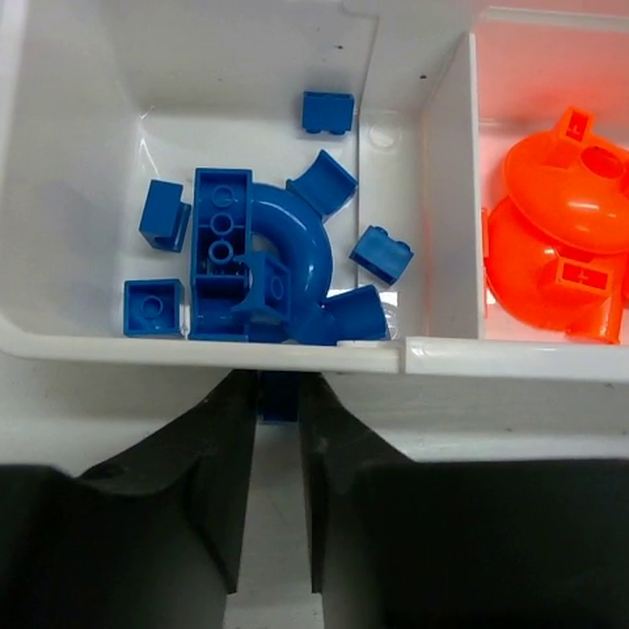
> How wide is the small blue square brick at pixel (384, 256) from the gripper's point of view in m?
0.015 metres
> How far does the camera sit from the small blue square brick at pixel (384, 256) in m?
0.146 metres
